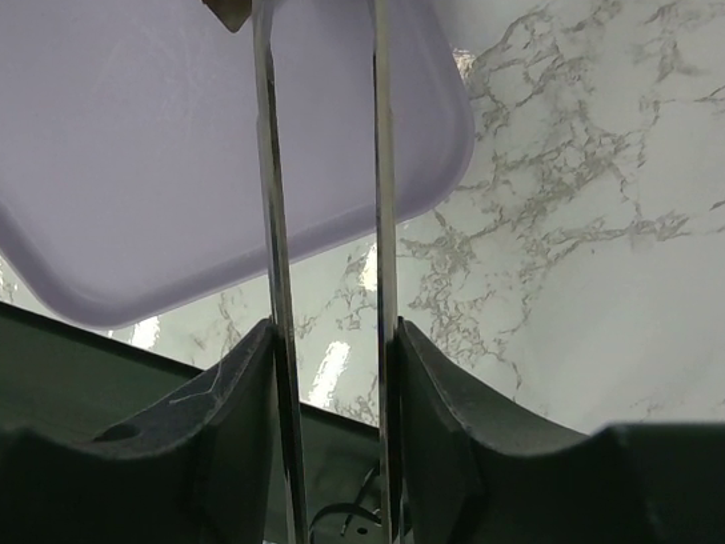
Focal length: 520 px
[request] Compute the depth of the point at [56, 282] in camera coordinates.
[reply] ~254 millimetres
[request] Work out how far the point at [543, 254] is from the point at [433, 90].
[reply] ~89 millimetres
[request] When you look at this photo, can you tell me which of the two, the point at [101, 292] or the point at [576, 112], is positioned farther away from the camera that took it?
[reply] the point at [101, 292]
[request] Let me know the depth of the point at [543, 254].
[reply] ~236 millimetres
